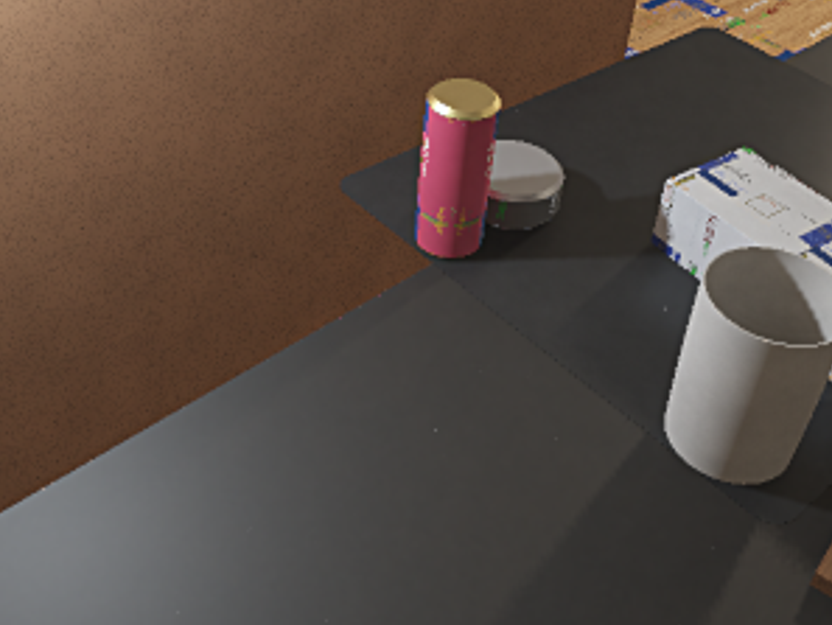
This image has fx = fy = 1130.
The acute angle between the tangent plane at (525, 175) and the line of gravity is 90 deg.
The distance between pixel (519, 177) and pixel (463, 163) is 103 mm.
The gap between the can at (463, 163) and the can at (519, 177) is 7 mm.
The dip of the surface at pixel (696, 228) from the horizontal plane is 90 deg.
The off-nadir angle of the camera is 48 deg.
